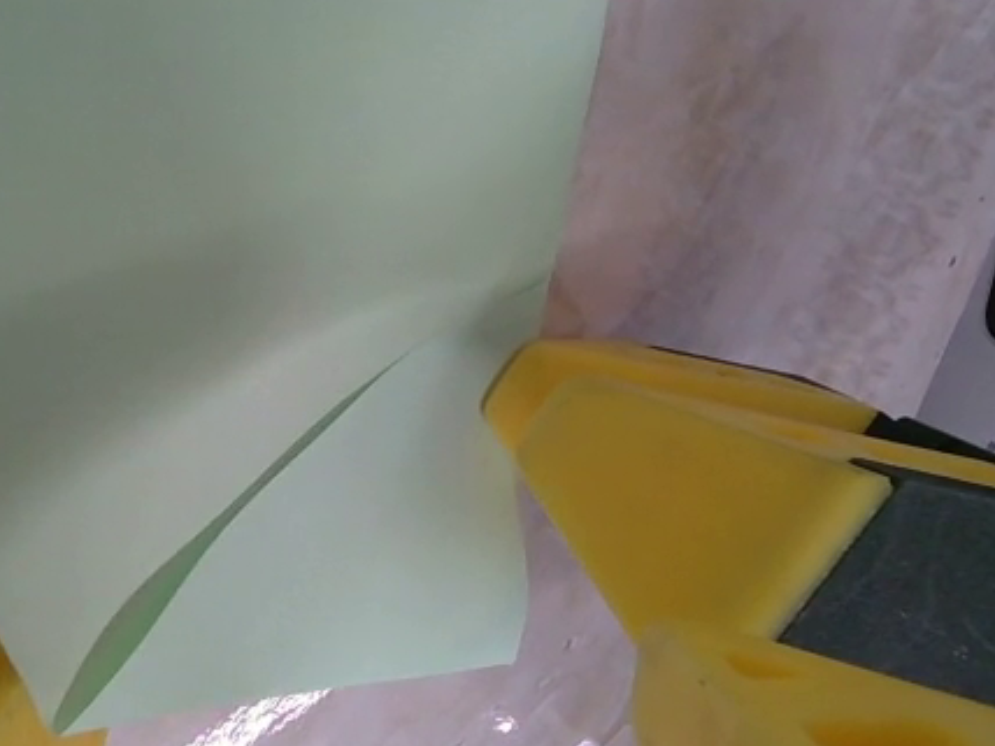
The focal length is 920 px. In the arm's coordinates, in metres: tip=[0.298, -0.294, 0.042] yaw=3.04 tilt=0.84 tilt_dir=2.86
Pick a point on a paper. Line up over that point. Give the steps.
Paper: pixel (156, 84)
Going straight down, the gripper lands at: (215, 536)
Error right in the image ≈ -0.001 m
Error up in the image ≈ 0.054 m
Image right, in the arm's axes = (cos(yaw), sin(yaw)) = (cos(3.04), sin(3.04)) = (-0.995, 0.101)
Image up, in the arm's axes = (-sin(yaw), cos(yaw)) = (-0.101, -0.995)
Move = error right · image right + error up · image up = -0.001 · (-0.995, 0.101) + 0.054 · (-0.101, -0.995) = (-0.004, -0.054) m
Target = tip + move = (0.298, -0.294) + (-0.004, -0.054) = (0.294, -0.348) m
Distance to move = √((-0.004)² + (-0.054)²) = 0.054 m
Lined up before the move (within 0.02 m)? 0.054 ≥ 0.02, so no
